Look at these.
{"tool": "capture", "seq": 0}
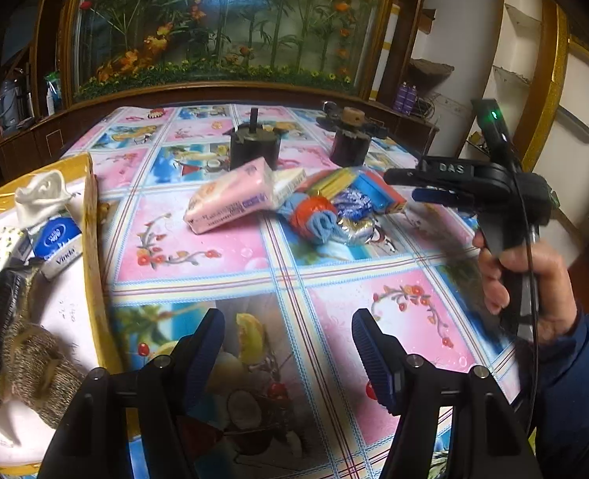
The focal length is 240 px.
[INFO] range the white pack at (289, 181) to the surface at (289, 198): 17 millimetres
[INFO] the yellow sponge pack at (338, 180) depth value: 262 millimetres
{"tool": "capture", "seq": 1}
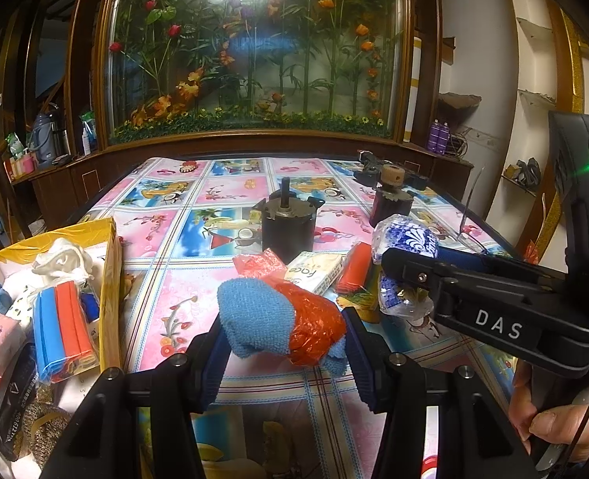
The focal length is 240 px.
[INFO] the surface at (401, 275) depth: 138 millimetres
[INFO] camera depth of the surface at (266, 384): 148 millimetres
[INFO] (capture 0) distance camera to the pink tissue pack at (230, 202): 186 millimetres
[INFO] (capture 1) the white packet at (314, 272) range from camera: 207 millimetres
